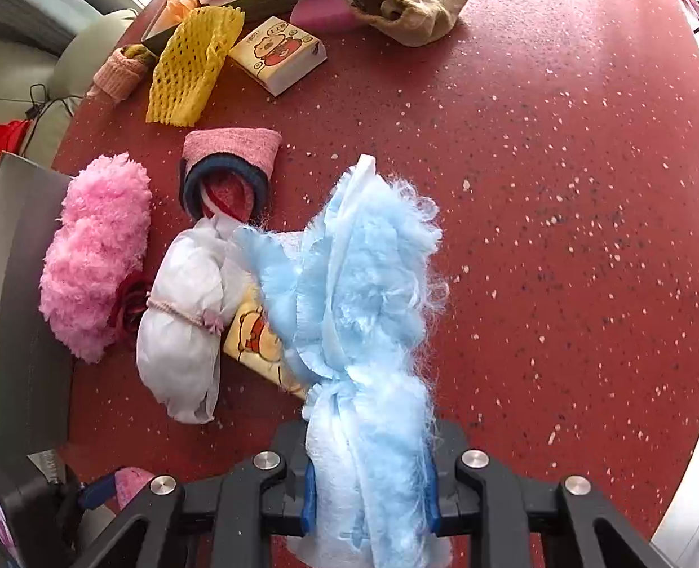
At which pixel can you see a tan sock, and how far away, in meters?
(411, 13), 0.174 meters

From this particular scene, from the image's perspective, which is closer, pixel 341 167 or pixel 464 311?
pixel 464 311

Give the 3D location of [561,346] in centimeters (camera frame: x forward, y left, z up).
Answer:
(16.8, -12.0, -3.4)

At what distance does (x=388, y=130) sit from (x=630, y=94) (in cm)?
19.7

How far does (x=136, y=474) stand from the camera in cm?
19.8

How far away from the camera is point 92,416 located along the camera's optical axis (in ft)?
0.833

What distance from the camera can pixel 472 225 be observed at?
19.0 centimetres

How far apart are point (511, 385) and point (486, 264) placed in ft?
0.229

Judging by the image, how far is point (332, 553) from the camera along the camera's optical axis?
0.240 ft

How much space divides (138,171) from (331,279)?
0.228m

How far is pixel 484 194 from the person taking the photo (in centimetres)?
19.1

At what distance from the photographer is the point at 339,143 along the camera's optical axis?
219mm

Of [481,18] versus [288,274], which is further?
[481,18]

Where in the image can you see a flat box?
(242, 2)

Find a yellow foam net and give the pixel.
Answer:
(191,70)

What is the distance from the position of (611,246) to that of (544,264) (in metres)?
0.049

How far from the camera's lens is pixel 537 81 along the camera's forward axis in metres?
0.190

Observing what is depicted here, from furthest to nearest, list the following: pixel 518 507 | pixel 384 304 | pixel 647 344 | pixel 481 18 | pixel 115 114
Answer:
pixel 115 114 > pixel 481 18 > pixel 647 344 > pixel 384 304 > pixel 518 507

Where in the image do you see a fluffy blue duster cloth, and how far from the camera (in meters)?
(361, 318), 0.097 meters

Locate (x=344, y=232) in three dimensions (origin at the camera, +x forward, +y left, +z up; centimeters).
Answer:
(10.3, 0.2, 1.5)

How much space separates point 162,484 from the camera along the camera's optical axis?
0.063 meters
